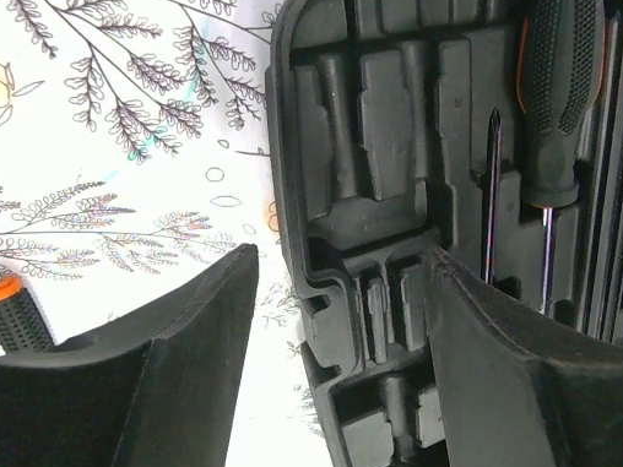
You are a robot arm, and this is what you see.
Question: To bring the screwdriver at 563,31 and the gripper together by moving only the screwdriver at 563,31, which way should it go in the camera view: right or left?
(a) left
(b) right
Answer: (a)

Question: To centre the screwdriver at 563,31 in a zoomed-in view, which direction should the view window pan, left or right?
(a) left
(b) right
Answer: (b)

